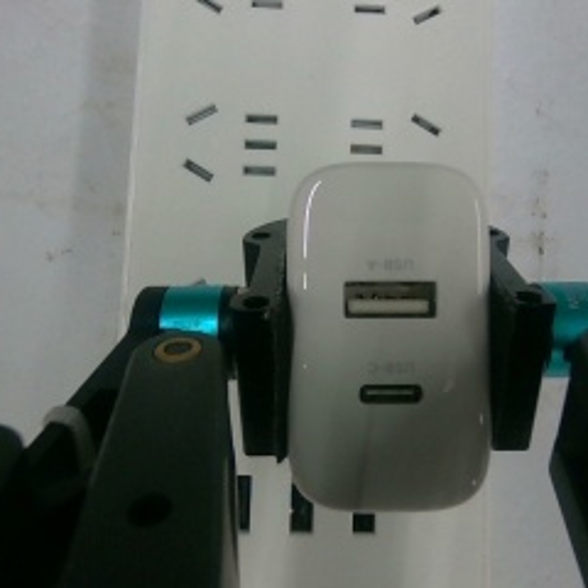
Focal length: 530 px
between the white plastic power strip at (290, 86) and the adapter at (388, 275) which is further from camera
Probably the white plastic power strip.
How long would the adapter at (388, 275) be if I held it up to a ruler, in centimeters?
Probably 5.9 centimeters.
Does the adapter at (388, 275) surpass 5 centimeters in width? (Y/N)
N
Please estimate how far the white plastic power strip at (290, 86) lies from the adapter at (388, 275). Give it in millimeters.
63 millimeters or so.
